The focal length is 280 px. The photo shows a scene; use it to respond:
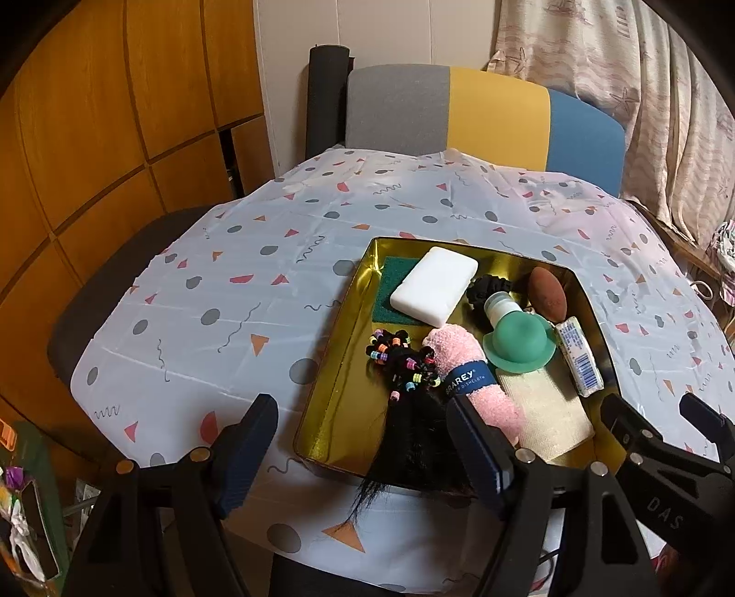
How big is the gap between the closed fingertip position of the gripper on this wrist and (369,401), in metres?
0.13

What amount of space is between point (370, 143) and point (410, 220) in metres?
0.65

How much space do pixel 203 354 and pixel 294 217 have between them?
32.1 centimetres

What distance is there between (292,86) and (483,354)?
1.45 m

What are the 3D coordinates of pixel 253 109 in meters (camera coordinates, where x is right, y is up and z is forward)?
(-0.517, 1.012, 1.004)

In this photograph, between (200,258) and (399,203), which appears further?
(399,203)

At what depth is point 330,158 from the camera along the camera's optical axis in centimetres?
78.0

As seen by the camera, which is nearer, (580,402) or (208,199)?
(580,402)

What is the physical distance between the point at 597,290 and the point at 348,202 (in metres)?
0.50

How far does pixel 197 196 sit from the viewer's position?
86.4 cm

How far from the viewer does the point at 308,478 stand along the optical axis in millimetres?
206

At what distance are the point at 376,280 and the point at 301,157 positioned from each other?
1.28 meters

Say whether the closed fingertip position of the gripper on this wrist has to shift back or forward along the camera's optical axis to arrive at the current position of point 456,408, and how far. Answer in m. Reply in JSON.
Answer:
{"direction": "back", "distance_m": 0.031}

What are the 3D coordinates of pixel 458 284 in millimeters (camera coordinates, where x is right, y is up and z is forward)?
(100, 37, 276)

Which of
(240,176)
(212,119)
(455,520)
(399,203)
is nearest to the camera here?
(455,520)

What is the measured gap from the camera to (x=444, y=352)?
24.0 centimetres

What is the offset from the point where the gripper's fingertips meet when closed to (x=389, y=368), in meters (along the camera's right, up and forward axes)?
(0.026, -0.009, 0.123)

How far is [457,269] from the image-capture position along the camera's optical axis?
0.28 meters

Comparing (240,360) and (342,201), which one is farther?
(342,201)

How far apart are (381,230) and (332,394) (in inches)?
11.73

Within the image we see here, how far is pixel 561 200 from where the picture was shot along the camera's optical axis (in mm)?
610

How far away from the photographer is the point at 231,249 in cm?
44.9

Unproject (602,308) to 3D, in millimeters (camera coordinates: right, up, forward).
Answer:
(374, 19, 320)

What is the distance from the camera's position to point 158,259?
0.46 metres

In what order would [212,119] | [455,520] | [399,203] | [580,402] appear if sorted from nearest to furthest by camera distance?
1. [455,520]
2. [580,402]
3. [399,203]
4. [212,119]

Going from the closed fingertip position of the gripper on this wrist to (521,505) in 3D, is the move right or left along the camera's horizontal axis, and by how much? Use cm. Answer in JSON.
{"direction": "right", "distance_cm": 4.1}

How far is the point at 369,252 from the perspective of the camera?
13.24 inches
